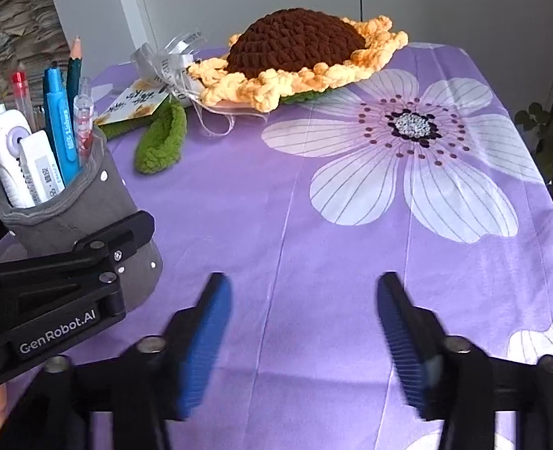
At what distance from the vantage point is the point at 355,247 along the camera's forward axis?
0.212 m

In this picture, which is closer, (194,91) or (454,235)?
(454,235)

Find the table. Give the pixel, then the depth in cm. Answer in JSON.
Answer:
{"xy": [363, 256], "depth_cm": 20.7}

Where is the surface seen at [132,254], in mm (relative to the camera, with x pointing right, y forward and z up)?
(-71, 156, -15)

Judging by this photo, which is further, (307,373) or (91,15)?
(91,15)

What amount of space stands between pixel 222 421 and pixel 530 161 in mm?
303

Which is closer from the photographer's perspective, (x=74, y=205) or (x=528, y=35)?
(x=74, y=205)

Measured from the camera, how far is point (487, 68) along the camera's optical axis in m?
0.638

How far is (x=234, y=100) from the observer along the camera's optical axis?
269 mm

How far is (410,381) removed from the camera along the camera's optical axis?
76 millimetres

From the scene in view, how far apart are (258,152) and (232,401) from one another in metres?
0.200

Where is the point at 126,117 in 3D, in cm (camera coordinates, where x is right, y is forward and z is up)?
(-15.0, 29.9, 10.2)

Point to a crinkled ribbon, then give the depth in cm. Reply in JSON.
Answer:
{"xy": [165, 58], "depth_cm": 26.9}

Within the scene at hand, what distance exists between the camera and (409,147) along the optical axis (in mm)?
264

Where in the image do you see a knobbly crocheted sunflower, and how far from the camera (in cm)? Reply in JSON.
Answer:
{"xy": [297, 58], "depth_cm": 25.9}

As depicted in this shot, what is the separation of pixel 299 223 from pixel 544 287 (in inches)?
6.83

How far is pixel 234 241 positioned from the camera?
23.0 centimetres

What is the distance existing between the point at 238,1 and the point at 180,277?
689 millimetres

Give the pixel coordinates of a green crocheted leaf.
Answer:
[162, 139]

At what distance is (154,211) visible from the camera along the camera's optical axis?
259 mm

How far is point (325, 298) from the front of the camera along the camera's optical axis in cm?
19.3
